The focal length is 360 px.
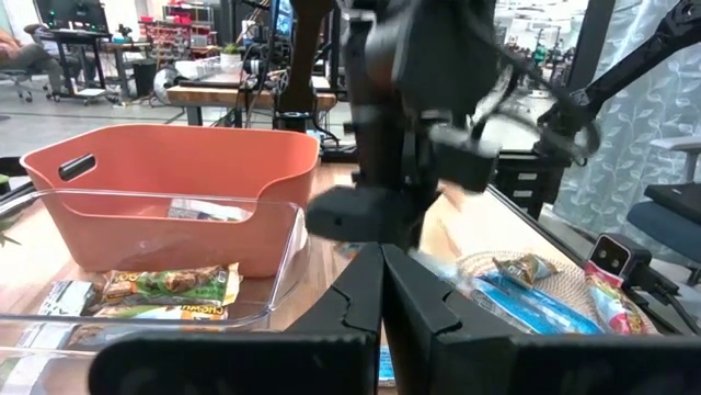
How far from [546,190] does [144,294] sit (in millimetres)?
925

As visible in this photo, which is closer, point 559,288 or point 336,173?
point 559,288

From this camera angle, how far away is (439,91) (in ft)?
0.675

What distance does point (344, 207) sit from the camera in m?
0.236

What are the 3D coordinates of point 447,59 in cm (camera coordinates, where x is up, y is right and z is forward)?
(8.0, 5.4, 20.2)

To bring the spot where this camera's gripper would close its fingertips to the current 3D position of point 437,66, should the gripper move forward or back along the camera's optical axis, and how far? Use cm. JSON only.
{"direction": "forward", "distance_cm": 9.1}

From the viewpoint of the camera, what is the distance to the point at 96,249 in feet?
1.162

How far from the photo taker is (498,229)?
519mm

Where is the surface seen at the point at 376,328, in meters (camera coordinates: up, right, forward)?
(-0.021, 0.004, 0.059)

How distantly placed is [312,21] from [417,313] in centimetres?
54.9

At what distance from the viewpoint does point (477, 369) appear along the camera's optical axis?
45 millimetres

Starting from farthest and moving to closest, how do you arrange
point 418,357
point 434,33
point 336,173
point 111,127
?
point 336,173, point 111,127, point 434,33, point 418,357

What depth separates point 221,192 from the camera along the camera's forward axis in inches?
19.70

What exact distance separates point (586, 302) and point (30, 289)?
21.73 inches

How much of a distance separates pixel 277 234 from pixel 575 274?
341mm

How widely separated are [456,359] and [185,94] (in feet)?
6.841

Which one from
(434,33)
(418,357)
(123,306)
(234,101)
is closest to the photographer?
(418,357)

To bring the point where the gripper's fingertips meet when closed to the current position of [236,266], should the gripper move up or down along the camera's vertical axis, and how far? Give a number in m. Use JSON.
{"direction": "down", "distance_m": 0.046}

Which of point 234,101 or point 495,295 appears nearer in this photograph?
point 495,295

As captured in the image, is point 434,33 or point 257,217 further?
point 257,217

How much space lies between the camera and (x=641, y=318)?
316 mm

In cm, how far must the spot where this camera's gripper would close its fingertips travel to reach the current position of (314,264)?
30.7

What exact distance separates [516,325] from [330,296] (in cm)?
27.4

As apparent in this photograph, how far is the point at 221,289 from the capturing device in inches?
12.83

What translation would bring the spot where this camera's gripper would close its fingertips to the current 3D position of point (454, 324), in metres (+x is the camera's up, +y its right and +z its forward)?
(-0.002, 0.007, -0.050)

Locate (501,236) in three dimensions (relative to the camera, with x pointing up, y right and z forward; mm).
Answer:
(-50, 209, 501)

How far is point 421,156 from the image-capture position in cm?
27.6
